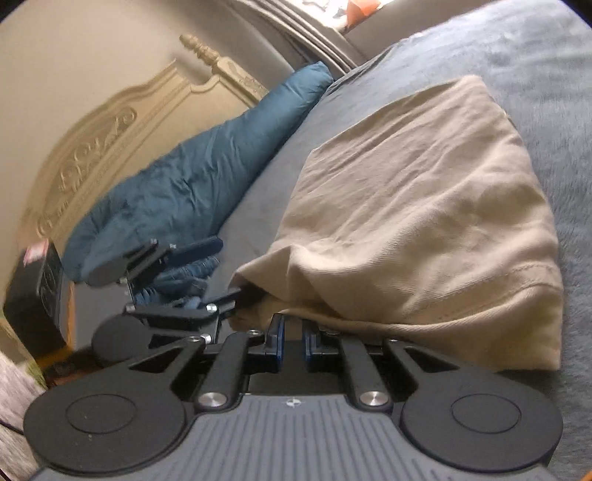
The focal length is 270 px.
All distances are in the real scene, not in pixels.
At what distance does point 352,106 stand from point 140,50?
4.230ft

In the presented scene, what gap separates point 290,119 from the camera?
32.49 inches

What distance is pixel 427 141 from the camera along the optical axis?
194 mm

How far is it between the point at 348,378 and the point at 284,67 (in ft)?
5.717

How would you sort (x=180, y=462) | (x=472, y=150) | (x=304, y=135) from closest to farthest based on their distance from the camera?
(x=180, y=462) < (x=472, y=150) < (x=304, y=135)

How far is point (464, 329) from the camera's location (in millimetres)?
95

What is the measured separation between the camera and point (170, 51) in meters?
1.083

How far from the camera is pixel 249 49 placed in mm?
1278

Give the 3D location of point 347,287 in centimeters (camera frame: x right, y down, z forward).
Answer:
(2.3, 1.3, 11.7)

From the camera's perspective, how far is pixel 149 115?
1.075m

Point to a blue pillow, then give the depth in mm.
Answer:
(192, 178), 758 mm

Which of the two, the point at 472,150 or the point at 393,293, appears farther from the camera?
the point at 472,150

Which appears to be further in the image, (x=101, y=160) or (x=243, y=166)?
(x=101, y=160)

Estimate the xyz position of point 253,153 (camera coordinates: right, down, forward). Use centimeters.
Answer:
(-11.5, -29.2, 75.1)

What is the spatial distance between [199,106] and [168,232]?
865 millimetres

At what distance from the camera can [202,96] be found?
3.883ft

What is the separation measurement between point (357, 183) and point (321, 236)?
5.6 cm

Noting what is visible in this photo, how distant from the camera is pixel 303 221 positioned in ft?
0.875
